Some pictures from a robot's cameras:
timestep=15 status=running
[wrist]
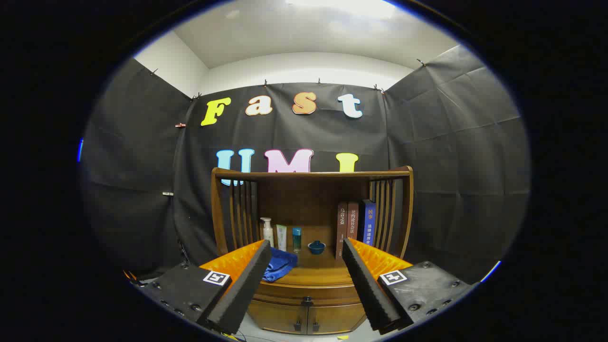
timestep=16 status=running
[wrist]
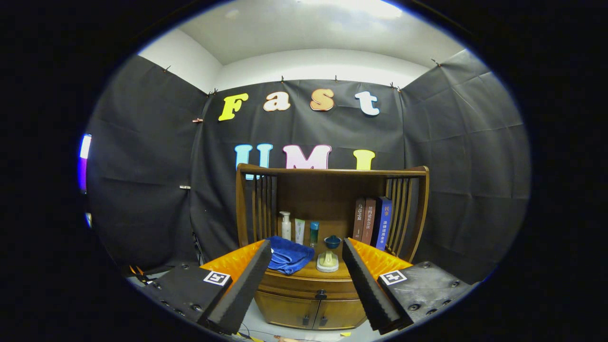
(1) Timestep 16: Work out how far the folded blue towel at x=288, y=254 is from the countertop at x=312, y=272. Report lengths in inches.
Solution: 4.1 inches
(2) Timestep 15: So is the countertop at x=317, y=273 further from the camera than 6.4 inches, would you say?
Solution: yes
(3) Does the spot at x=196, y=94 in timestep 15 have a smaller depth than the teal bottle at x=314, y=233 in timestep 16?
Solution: no
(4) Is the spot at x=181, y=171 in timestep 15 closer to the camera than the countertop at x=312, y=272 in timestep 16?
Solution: no
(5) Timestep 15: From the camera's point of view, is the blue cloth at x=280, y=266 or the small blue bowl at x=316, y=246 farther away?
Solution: the small blue bowl
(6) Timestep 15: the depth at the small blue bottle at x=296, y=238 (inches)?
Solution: 23.3 inches
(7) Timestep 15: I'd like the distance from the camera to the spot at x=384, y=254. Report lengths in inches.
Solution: 3.8 inches
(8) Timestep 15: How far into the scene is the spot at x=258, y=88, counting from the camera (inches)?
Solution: 44.7 inches
